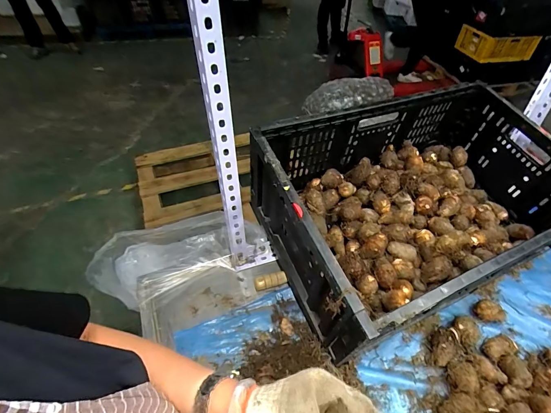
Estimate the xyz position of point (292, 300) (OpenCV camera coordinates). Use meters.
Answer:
(0.036, 0.188, 0.619)

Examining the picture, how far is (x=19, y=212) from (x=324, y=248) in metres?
2.186

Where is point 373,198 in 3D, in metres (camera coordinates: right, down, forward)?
(0.226, -0.017, 0.691)

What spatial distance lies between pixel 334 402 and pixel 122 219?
194.4 cm

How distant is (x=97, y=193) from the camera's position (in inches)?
84.85

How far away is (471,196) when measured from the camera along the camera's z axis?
2.409 feet

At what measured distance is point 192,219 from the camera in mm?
930

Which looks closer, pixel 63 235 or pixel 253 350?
pixel 253 350

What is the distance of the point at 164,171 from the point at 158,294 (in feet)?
5.950

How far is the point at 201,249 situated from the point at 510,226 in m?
0.785

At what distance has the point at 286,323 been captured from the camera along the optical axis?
1.923 ft

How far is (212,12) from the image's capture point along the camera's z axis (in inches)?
13.71

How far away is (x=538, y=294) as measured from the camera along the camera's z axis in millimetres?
616

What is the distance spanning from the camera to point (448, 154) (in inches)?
31.43

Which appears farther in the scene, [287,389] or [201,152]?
[201,152]

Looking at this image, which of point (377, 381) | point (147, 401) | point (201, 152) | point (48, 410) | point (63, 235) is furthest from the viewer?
point (201, 152)

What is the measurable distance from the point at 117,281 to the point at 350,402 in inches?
31.37

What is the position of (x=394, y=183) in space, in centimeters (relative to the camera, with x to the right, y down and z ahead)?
(26.8, -5.1, 67.1)

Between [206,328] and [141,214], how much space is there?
1535 mm

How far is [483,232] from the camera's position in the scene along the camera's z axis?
62.6 cm

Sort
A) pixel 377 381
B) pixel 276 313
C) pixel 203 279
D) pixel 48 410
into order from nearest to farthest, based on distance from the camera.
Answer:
pixel 48 410, pixel 377 381, pixel 276 313, pixel 203 279

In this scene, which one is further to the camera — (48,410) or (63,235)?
(63,235)

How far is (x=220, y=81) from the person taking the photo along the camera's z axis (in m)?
0.402
